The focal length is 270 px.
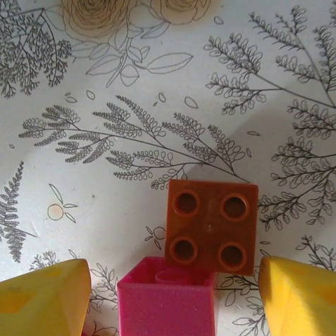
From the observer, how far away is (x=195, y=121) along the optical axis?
0.117 metres

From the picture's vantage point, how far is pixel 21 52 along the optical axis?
0.451 feet

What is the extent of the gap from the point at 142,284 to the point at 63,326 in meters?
0.026

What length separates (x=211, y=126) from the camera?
11.5 cm

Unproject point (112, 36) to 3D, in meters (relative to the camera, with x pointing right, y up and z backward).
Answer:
(-0.026, 0.061, -0.127)

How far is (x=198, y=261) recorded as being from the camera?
0.094 metres

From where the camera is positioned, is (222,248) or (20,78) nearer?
(222,248)

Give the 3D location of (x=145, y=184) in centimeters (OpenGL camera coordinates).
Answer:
(-1.0, -0.7, -12.1)

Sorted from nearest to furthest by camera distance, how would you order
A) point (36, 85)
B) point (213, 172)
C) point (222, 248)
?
point (222, 248)
point (213, 172)
point (36, 85)

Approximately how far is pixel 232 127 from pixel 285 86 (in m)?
0.027

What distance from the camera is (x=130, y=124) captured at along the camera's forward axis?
4.87 inches

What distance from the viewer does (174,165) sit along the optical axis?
119mm

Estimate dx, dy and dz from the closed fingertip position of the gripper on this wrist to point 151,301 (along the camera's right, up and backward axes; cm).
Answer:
(-0.8, -0.7, 0.7)

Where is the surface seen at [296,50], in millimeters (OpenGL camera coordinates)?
(52, 48, -108)

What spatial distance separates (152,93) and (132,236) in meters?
0.064

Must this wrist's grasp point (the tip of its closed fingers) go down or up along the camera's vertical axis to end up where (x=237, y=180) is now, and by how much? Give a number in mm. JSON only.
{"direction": "up", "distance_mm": 30}

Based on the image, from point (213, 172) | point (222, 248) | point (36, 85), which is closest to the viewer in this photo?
point (222, 248)

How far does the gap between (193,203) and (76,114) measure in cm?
7.3

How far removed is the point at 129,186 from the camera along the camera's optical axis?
0.123 meters

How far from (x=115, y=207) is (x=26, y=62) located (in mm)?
86

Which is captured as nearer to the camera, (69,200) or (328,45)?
(328,45)

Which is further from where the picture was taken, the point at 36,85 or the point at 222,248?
the point at 36,85

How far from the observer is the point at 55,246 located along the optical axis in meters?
0.131

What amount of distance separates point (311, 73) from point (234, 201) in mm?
61

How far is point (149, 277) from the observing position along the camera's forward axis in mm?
103

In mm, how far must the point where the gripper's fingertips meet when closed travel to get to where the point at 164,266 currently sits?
17

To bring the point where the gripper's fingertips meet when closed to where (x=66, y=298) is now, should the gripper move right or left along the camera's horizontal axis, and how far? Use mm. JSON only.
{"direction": "left", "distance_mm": 30}
